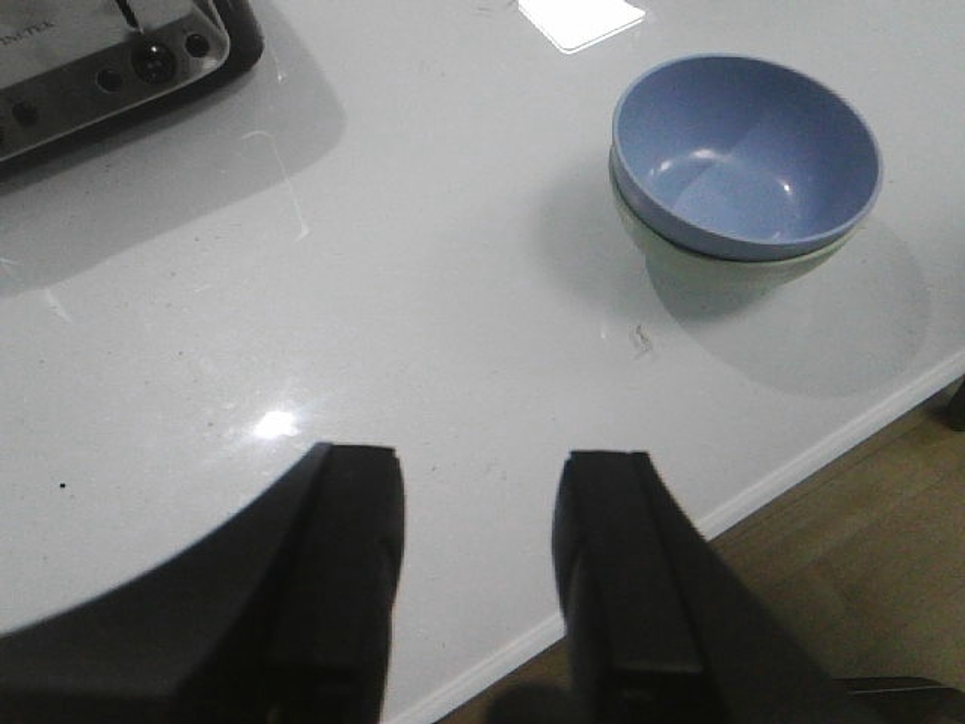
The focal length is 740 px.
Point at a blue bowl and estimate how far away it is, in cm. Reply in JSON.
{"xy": [742, 159], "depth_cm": 43.1}
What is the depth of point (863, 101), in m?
0.481
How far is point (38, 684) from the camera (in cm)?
6.0
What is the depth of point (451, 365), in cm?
40.4
